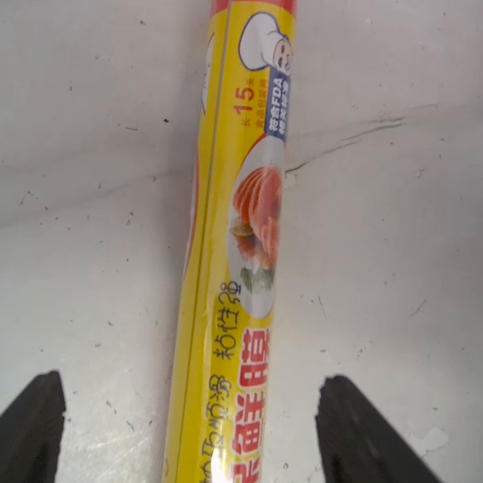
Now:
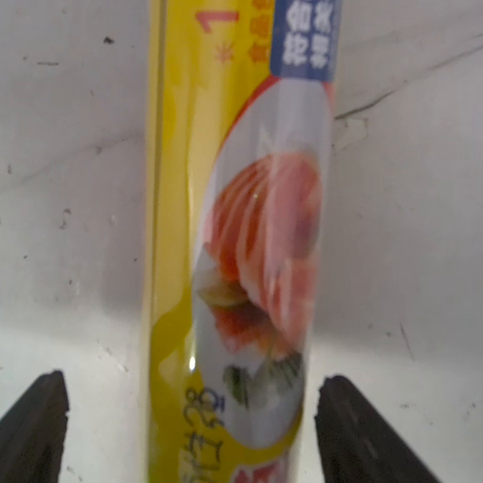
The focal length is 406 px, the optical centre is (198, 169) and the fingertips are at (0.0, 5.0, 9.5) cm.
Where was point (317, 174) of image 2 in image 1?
[281, 182]
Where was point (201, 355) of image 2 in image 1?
[230, 262]
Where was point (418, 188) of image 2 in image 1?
[323, 214]
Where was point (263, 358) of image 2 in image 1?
[259, 266]
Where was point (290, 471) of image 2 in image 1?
[269, 340]
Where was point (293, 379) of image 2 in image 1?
[271, 284]
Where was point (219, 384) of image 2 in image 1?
[238, 278]
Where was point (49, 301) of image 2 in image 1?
[112, 271]
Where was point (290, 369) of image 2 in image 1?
[270, 277]
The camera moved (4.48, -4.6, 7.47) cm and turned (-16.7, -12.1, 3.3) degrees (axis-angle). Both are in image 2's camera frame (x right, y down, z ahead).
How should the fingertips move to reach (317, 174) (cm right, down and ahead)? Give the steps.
Match in image 1: (281, 182)
Lens distortion: small
With the camera's turn undone = (281, 182) rotated by (16.7, 12.1, -3.3) degrees = (379, 49)
Disparity in y = 49 - 174 = -125 px
Pixels from centre = 49 - 169 = -120 px
Depth = (focal length · move down - pixels from centre · move ahead) / disparity = (406 · (-4.6) - (-120) · 7.47) / (-125) = (-1867.6 - (-896.4)) / (-125) = -971.2 / (-125) = 7.8 cm
Right of the camera = (x - centre x) · depth / focal length = (317 - 198) · 7.8 / 406 = 2.3 cm
Down from the camera = (y - centre y) · depth / focal length = (174 - 169) · 7.8 / 406 = 0.1 cm
From the fingertips = (right, down, depth) - fingertips = (2.3, 0.1, 7.8) - (0.0, 5.0, 9.5) = (2.3, -4.9, -1.7) cm
Between the fingers? no
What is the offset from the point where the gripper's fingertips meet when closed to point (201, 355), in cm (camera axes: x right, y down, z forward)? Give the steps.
Match in image 1: (230, 262)
Lens distortion: small
With the camera's turn undone = (230, 262) rotated by (16.7, 12.1, -3.3) degrees = (320, 138)
Disparity in y = 138 - 355 = -217 px
Pixels from centre = 138 - 169 = -31 px
Depth = (focal length · move down - pixels from centre · move ahead) / disparity = (406 · (-4.6) - (-31) · 7.47) / (-217) = (-1867.6 - (-231.57)) / (-217) = -1636.03 / (-217) = 7.5 cm
Right of the camera ≈ 0.1 cm
Down from the camera ≈ 3.2 cm
From the fingertips = (right, down, depth) - fingertips = (0.1, 3.2, 7.5) - (0.0, 5.0, 9.5) = (0.1, -1.8, -2.0) cm
Between the fingers? no
